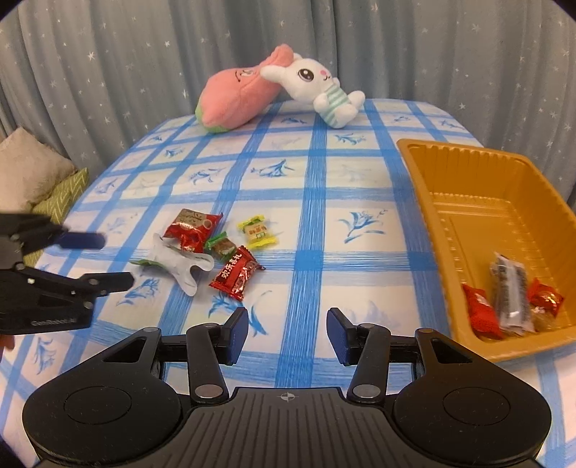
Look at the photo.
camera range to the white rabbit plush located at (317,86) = 414 mm
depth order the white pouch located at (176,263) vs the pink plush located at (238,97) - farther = the pink plush
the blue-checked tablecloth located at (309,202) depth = 327 mm
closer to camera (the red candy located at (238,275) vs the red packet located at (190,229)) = the red candy
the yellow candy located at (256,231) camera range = 287 mm
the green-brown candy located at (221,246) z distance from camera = 275 mm
